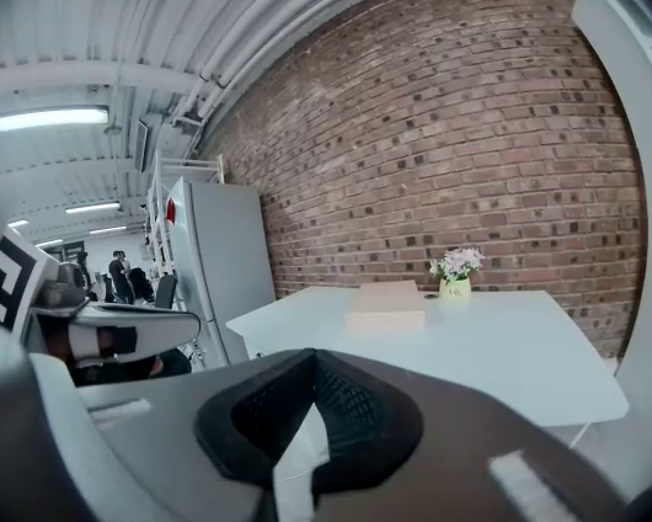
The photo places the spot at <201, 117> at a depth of 138.1 cm.
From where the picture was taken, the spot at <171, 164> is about 124.9 cm away.
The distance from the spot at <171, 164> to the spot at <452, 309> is 221.4 cm.
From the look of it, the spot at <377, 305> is 59.3 cm from the camera.
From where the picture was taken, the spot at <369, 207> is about 88.1 cm away.
